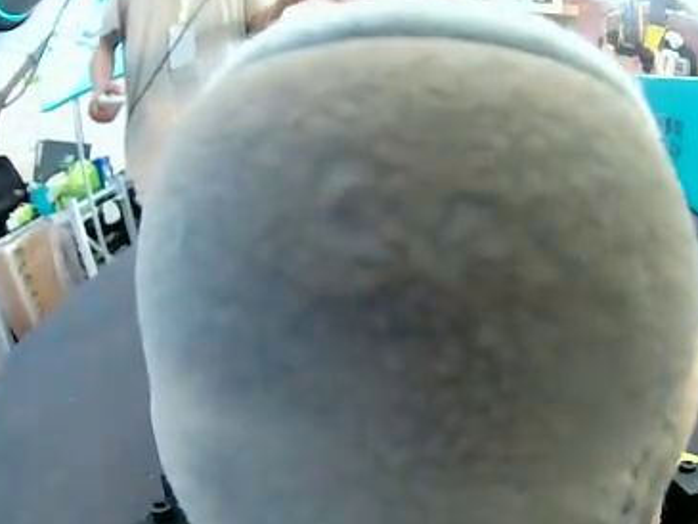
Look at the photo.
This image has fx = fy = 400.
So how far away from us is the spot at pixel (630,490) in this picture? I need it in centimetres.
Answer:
3.5 cm
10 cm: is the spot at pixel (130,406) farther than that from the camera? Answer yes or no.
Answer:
yes
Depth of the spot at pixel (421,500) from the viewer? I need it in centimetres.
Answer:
3.7 cm
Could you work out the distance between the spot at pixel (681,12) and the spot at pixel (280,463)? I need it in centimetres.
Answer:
622.6 cm
